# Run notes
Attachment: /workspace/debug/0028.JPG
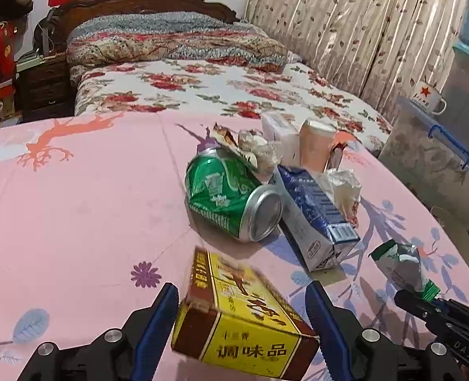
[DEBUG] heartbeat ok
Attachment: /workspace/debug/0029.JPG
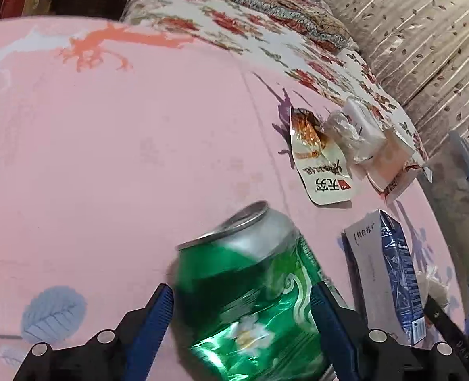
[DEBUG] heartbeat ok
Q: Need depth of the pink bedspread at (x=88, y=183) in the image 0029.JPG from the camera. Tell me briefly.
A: 14.3 cm, roughly.
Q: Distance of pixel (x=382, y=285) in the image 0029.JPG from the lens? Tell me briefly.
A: 16.8 cm from the camera.
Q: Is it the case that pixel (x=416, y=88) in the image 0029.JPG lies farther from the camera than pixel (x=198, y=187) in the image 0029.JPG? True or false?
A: True
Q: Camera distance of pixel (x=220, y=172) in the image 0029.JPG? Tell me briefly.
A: Its depth is about 20.0 cm.
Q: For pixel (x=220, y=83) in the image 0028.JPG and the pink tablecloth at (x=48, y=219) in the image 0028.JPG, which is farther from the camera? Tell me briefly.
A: Pixel (x=220, y=83) in the image 0028.JPG is the more distant one.
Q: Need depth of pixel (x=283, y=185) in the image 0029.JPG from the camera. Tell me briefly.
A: Looks like 22.8 cm.
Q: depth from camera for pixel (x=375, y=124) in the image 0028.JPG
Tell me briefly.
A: It's roughly 112.7 cm from the lens.
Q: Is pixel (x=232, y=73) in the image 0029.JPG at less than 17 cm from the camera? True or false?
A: False
